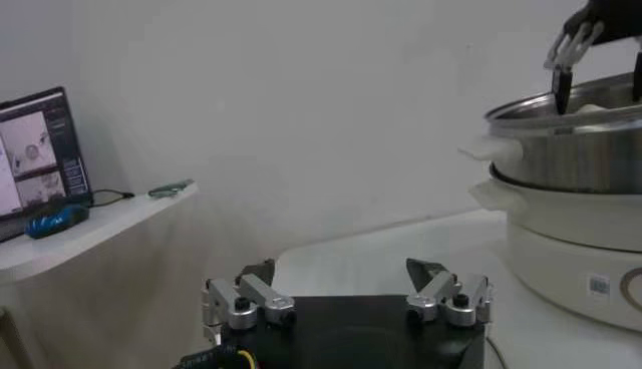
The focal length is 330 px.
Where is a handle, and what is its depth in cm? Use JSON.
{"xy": [494, 195], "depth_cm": 38.8}
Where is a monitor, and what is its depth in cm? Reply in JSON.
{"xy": [43, 173], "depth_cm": 69.9}
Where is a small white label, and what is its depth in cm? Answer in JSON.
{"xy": [598, 282], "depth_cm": 31.3}
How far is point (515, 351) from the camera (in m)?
0.326
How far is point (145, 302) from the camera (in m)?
0.862
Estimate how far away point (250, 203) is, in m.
0.764
